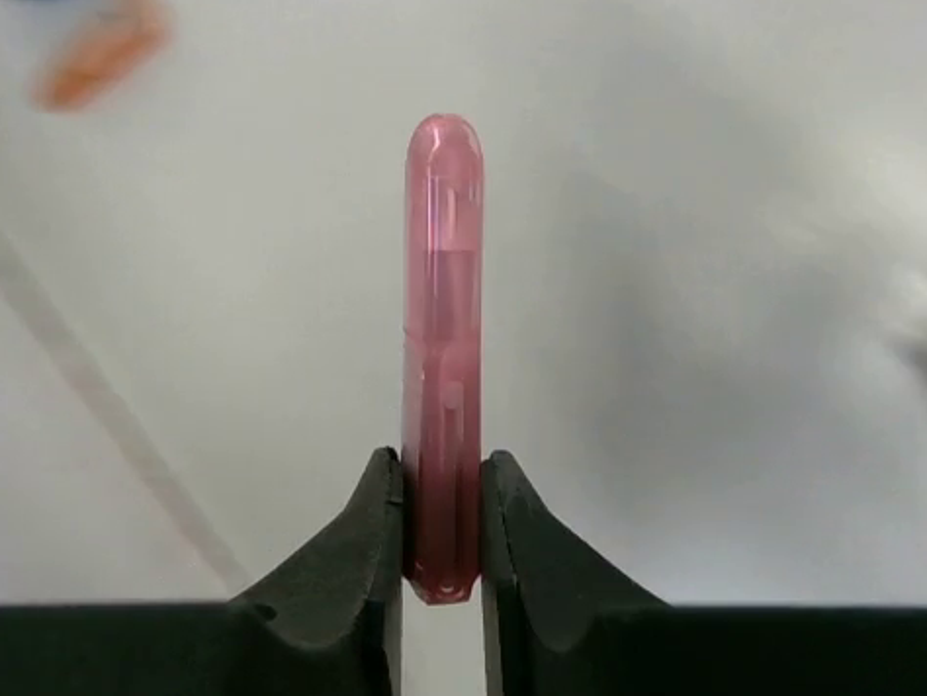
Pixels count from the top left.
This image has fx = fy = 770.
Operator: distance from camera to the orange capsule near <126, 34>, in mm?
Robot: Approx. 395 mm
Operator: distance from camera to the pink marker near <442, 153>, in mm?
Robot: Approx. 121 mm
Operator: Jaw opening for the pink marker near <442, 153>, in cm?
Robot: Approx. 1.2 cm
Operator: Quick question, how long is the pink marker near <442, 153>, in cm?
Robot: Approx. 7.8 cm
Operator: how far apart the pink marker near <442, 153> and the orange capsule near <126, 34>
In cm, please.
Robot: Approx. 34.9 cm
